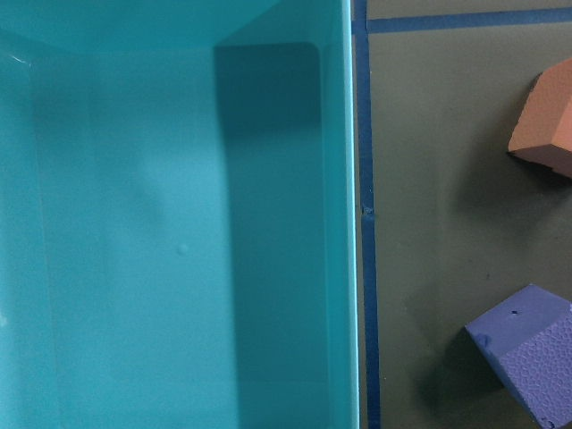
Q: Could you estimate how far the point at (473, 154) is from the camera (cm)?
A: 30.5
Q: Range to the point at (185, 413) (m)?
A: 0.335
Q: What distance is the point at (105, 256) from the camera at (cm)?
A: 32.6
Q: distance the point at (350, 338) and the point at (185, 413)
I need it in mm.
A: 190
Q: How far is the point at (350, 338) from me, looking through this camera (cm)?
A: 21.8
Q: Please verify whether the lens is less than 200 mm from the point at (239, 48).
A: No.
